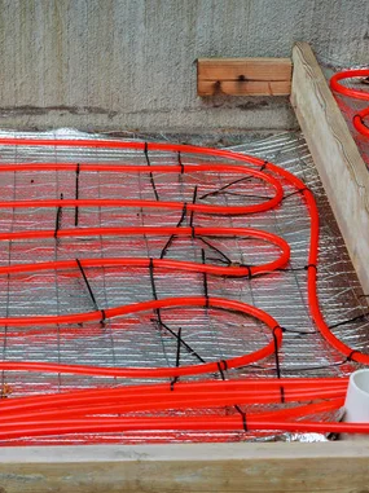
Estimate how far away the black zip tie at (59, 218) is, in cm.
331.1
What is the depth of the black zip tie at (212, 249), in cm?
312.1
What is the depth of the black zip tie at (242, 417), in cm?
236.3
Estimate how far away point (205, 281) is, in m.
2.95
